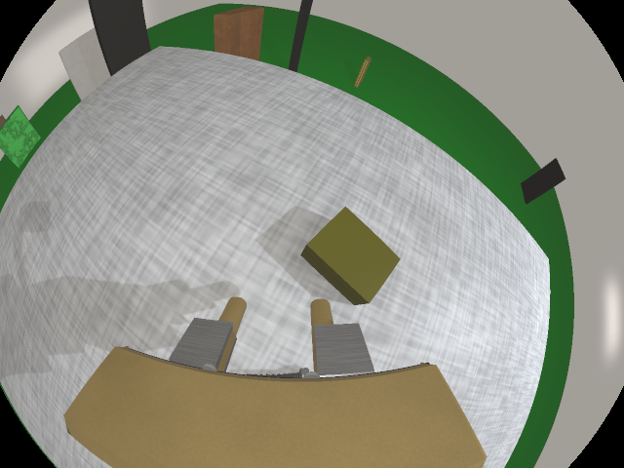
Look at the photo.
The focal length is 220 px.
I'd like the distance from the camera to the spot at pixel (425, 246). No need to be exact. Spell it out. Twenty centimetres
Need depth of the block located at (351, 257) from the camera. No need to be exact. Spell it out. Fifteen centimetres
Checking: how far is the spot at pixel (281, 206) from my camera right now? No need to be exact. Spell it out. Eighteen centimetres
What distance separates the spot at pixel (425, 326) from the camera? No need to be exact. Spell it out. Seventeen centimetres
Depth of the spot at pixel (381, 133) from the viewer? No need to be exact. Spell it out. Twenty-five centimetres
